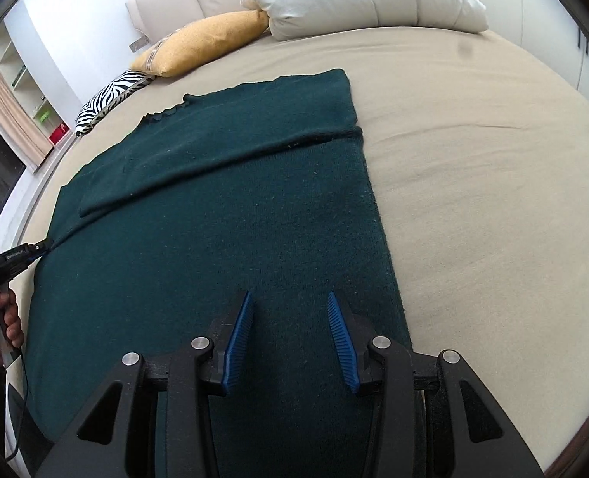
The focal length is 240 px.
### closer to camera: the spot at <303, 297> or the spot at <229, 87>?
The spot at <303, 297>

### Is the spot at <476, 284> nearer the camera than the spot at <146, 339> is?
Yes

### Work out how far the spot at <454, 251> is from the camera's viewpoint.
12.4 cm

